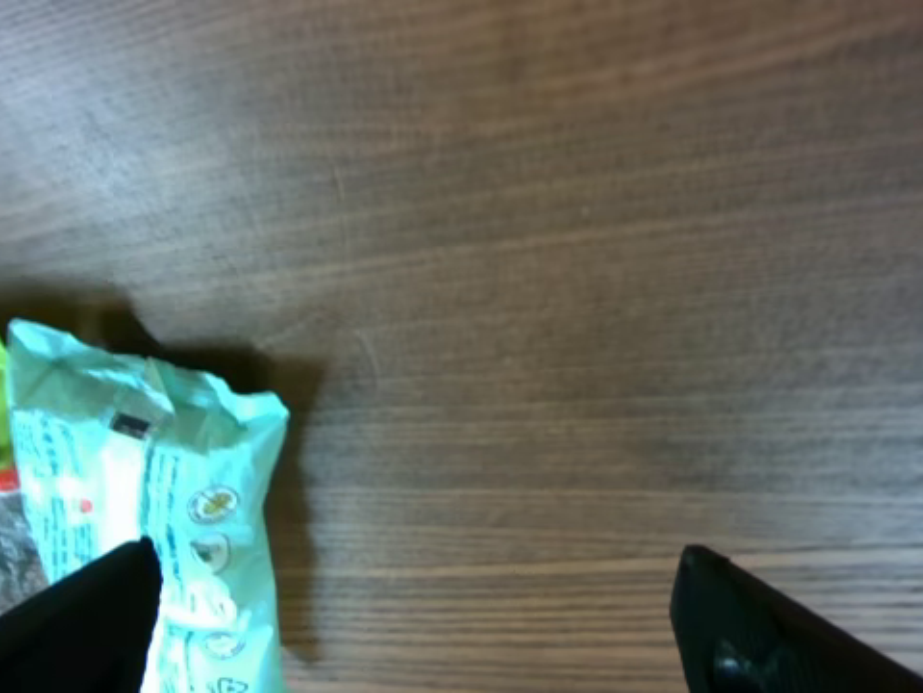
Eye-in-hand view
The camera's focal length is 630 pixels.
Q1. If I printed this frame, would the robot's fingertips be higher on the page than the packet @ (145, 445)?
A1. no

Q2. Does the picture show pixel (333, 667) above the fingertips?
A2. no

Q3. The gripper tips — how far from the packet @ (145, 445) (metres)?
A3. 0.092 metres

